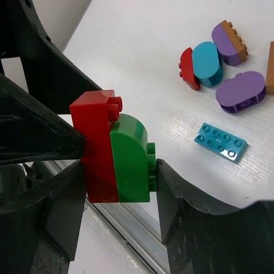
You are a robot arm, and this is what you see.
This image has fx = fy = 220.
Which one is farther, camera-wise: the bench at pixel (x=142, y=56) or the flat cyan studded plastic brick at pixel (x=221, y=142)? My answer is the bench.
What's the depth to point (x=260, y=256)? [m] Roughly 0.035 m.
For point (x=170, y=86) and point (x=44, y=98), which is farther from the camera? Point (x=170, y=86) is farther.
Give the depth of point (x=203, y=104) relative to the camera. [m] It's 0.358 m away.
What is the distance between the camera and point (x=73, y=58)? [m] The depth is 0.569 m.
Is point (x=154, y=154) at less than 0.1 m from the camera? Nope.
